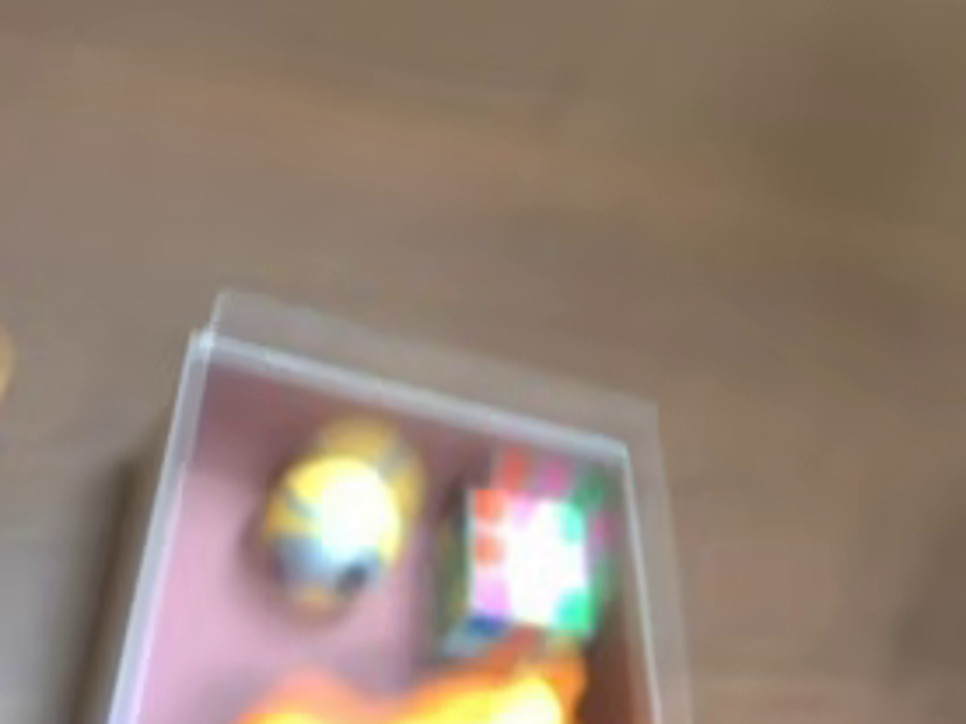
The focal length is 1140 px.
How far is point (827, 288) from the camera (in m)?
0.802
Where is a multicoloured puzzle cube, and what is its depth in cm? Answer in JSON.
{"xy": [526, 536], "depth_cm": 47.7}
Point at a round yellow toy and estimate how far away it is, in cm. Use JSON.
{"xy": [344, 498], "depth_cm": 45.1}
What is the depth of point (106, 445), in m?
0.486
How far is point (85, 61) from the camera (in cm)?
63.1
